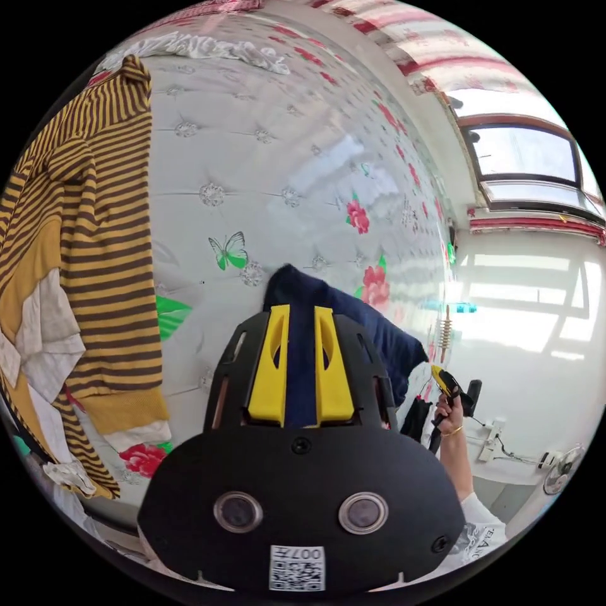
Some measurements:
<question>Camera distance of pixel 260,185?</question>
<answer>~19.0 centimeters</answer>
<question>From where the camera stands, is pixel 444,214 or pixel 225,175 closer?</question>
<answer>pixel 225,175</answer>
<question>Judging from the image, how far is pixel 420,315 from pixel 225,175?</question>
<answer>~69.1 centimeters</answer>
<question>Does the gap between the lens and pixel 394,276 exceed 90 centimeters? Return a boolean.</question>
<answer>false</answer>
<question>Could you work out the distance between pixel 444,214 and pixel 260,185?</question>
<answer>~158.9 centimeters</answer>
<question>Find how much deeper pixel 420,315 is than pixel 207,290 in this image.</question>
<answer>~41.4 centimeters</answer>
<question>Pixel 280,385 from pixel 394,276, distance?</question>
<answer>~43.7 centimeters</answer>
